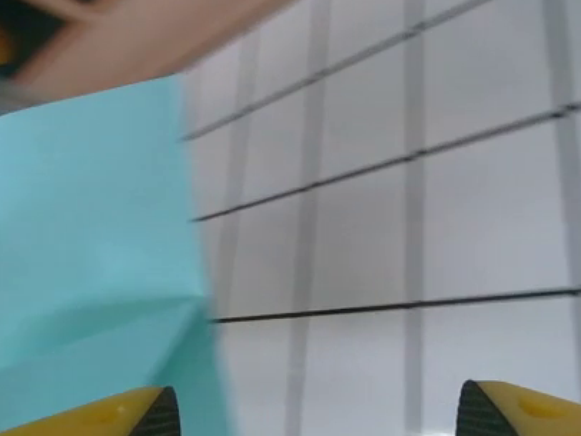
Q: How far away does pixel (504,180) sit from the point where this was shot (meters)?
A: Roughly 0.322 m.
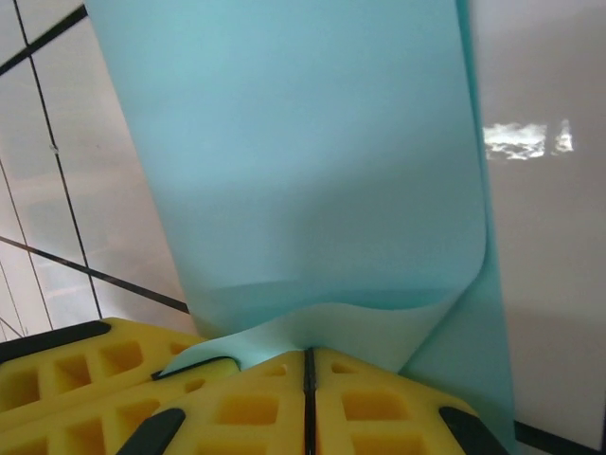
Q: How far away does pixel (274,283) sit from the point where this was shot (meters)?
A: Roughly 0.097 m.
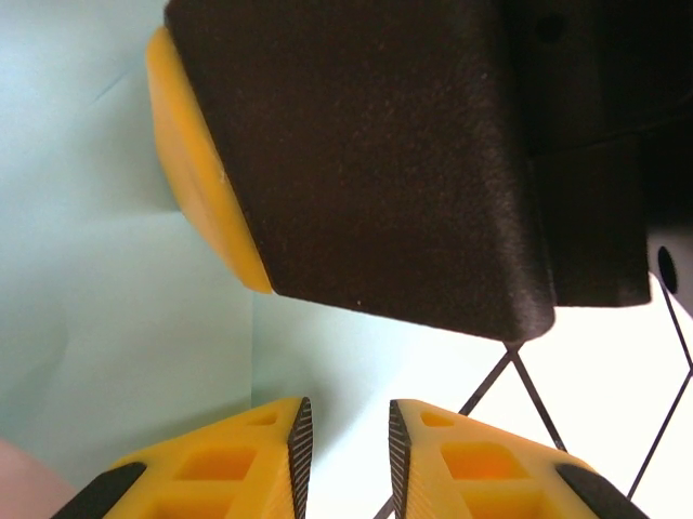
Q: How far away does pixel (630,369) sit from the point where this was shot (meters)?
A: Roughly 0.184 m.
